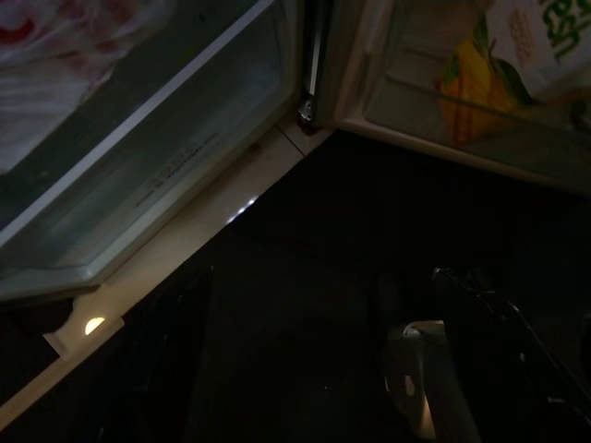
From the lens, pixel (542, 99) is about 7.4 inches away.
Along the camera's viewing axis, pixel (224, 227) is 24.1 inches out.
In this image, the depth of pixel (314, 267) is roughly 23.7 inches.
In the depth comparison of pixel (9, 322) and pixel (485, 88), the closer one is pixel (485, 88).
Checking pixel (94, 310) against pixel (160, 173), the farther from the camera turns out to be pixel (94, 310).
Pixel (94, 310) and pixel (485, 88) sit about 24.7 inches from each other.
